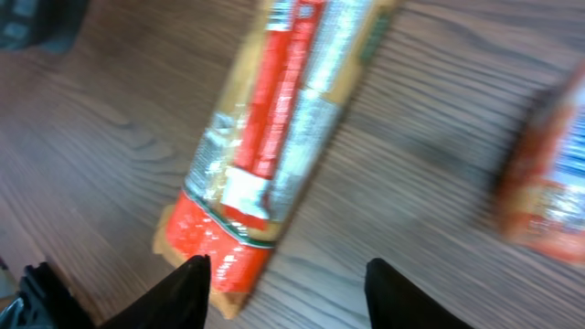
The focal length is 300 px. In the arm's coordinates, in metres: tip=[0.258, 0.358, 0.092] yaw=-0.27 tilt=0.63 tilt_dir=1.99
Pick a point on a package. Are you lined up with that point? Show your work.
Package: at (313, 37)
Spot straight below the gripper: (357, 225)
Gap right in the image ≈ -0.018 m
Gap up in the image ≈ 0.108 m
Image right, in the arm's axes = (cos(yaw), sin(yaw)) = (cos(-0.27), sin(-0.27)) = (0.964, -0.267)
Image up, in the arm's axes = (-sin(yaw), cos(yaw)) = (0.267, 0.964)
Move = gap right * image right + gap up * image up = -0.018 * (0.964, -0.267) + 0.108 * (0.267, 0.964) = (0.011, 0.109) m
Goal = tip + move = (0.258, 0.358) + (0.011, 0.109) = (0.269, 0.467) m
Distance to move = sqrt(0.011^2 + 0.109^2) = 0.110 m
Lined up (within 0.02 m)? 0.110 >= 0.02, so no
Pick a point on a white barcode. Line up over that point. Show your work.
White barcode: at (277, 23)
Spot straight below the gripper: (357, 225)
Gap right in the image ≈ -0.037 m
Gap up in the image ≈ 0.117 m
Image right, in the arm's axes = (cos(yaw), sin(yaw)) = (cos(-0.27), sin(-0.27)) = (0.964, -0.267)
Image up, in the arm's axes = (-sin(yaw), cos(yaw)) = (0.267, 0.964)
Move = gap right * image right + gap up * image up = -0.037 * (0.964, -0.267) + 0.117 * (0.267, 0.964) = (-0.004, 0.123) m
Goal = tip + move = (0.258, 0.358) + (-0.004, 0.123) = (0.254, 0.481) m
Distance to move = sqrt((-0.004)^2 + 0.123^2) = 0.123 m
Lined up already (within 0.02 m)? 0.123 >= 0.02, so no
